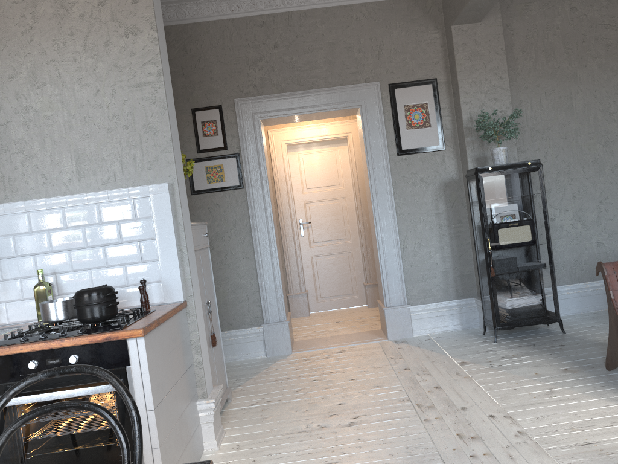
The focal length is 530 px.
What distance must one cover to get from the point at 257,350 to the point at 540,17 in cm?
410

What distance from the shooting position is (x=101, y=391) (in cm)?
221

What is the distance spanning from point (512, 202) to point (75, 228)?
3.28m

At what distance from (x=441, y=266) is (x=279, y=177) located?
2615 mm

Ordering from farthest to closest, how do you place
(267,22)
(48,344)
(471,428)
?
(267,22) → (471,428) → (48,344)

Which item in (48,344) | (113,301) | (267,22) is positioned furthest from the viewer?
(267,22)

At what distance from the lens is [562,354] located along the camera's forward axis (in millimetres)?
3897

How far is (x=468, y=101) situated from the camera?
482 centimetres

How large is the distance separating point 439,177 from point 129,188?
118 inches

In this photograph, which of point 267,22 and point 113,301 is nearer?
point 113,301

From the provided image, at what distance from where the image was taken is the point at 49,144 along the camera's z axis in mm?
2957

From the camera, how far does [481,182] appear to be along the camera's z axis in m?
4.41

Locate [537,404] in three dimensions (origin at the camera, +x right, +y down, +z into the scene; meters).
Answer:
(1.17, 0.98, 3.06)

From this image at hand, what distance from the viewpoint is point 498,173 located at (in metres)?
4.42

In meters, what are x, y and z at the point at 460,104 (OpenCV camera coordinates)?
(1.16, -1.15, 4.82)

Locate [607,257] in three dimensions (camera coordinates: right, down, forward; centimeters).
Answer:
(263, 24, 510)

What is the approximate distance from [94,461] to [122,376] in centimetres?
38

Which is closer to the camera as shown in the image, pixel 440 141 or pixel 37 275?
pixel 37 275

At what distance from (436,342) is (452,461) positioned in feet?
7.41

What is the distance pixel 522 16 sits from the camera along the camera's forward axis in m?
5.02

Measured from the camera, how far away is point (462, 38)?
4802 mm

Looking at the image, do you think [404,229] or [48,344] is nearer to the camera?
[48,344]

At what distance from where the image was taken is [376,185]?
499 centimetres
